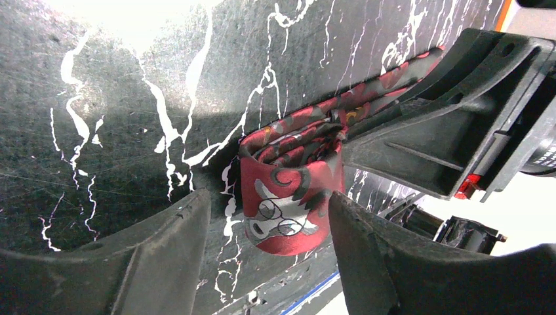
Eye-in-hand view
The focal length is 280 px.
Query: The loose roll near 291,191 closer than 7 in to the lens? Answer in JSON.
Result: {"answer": true}
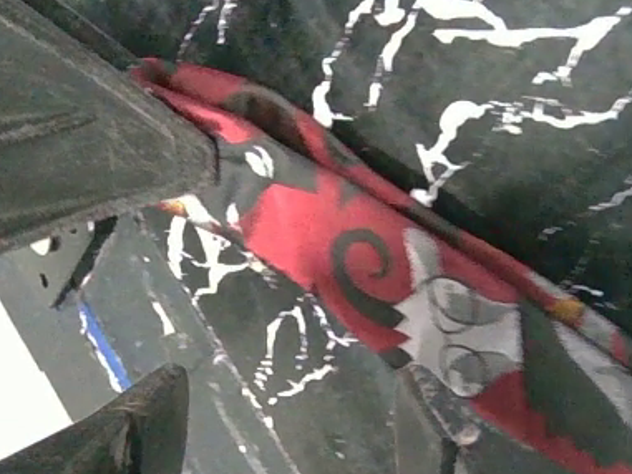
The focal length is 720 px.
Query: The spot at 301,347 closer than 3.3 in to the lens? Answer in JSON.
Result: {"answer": false}
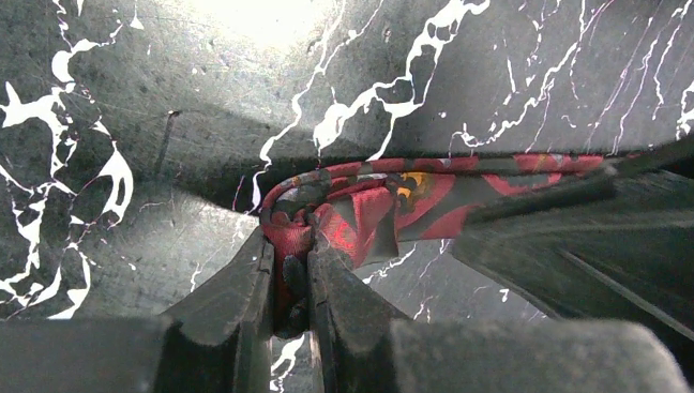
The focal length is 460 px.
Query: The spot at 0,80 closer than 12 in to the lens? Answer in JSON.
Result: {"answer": true}
